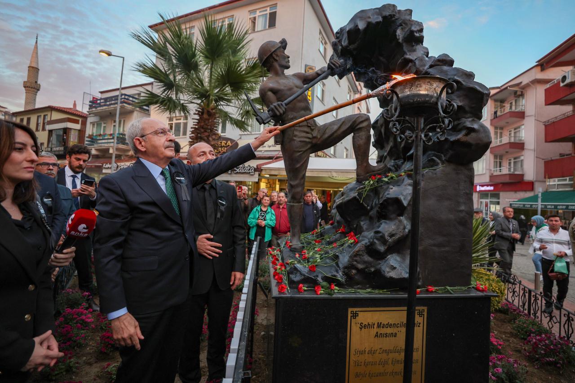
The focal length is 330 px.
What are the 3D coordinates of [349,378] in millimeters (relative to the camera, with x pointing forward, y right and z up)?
(2578, 489, -1470)

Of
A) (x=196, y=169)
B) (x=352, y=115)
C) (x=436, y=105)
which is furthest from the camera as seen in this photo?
(x=352, y=115)

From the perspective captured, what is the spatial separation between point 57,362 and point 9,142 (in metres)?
2.83

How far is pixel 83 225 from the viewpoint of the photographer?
1.68 meters

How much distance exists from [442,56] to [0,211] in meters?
3.96

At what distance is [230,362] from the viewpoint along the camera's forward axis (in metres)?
1.49

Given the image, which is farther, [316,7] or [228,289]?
[316,7]

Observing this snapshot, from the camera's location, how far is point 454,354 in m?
2.71

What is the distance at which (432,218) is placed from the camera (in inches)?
117

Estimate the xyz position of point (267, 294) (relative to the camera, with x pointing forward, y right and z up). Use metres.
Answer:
(4.47, -0.28, -1.41)

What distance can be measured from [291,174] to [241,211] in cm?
71

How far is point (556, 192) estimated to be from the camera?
1991 cm

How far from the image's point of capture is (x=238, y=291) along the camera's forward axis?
6266mm

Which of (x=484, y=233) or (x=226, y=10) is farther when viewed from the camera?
(x=226, y=10)

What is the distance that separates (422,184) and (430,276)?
826 mm

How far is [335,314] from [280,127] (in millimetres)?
1547

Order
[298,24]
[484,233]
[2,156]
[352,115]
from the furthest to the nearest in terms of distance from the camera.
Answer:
1. [298,24]
2. [484,233]
3. [352,115]
4. [2,156]

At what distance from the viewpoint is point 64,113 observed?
39625mm

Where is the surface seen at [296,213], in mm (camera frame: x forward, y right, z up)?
(3576, 100, -240)

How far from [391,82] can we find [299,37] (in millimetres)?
18024

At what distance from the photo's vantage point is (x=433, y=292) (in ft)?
9.19

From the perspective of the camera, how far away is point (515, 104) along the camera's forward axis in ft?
87.7

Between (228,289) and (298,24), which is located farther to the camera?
(298,24)
